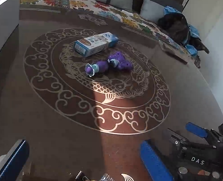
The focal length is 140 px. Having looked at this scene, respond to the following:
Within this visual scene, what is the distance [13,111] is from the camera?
153mm

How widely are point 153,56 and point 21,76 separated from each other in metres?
0.419

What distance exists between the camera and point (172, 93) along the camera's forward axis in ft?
1.194

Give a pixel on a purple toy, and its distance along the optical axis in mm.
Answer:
[108,63], 277 mm

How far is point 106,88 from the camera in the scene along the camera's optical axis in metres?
0.258

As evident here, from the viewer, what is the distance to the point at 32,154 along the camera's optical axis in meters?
0.132

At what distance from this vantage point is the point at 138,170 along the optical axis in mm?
181

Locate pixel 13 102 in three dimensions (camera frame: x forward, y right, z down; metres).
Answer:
(0.161, -0.139, 0.015)

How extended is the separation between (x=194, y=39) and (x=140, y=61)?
1.363 meters

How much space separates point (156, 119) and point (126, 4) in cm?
127.1

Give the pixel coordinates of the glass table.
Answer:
(46, 126)

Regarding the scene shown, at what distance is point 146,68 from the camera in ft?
1.256

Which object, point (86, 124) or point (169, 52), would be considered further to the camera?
point (169, 52)

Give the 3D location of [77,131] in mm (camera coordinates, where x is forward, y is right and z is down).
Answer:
(180, -45, 57)

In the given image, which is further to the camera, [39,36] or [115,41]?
[115,41]

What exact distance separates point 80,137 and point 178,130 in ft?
0.738

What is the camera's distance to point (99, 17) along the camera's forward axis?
20.93 inches

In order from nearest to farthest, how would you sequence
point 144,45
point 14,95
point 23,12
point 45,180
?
1. point 45,180
2. point 14,95
3. point 23,12
4. point 144,45

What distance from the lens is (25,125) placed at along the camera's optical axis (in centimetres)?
15.0
